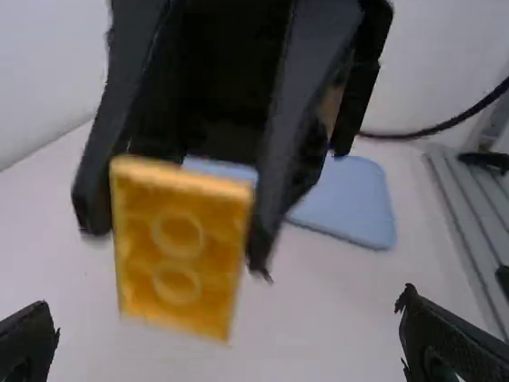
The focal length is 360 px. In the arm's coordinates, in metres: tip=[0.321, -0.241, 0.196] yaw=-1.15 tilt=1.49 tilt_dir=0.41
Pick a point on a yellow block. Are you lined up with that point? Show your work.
Yellow block: at (179, 253)
Where the gripper would land, going straight down: (227, 317)
Error right in the picture: about -0.013 m
Error up in the picture: about -0.005 m, after correcting for the viewing angle (in raw pixels, the point is above the landing spot)
Picture right, in the arm's axes = (cos(yaw), sin(yaw)) = (cos(-1.15), sin(-1.15)) = (0.408, -0.913)
Picture up, in the arm's axes = (-sin(yaw), cos(yaw)) = (0.913, 0.408)
Move = error right * picture right + error up * picture up = -0.013 * (0.408, -0.913) + (-0.005) * (0.913, 0.408) = (-0.010, 0.010) m
Target = tip + move = (0.321, -0.241) + (-0.010, 0.010) = (0.311, -0.231) m
Length of the move = sqrt((-0.010)^2 + 0.010^2) = 0.014 m
Lined up (within 0.02 m)? 0.014 < 0.02, so yes
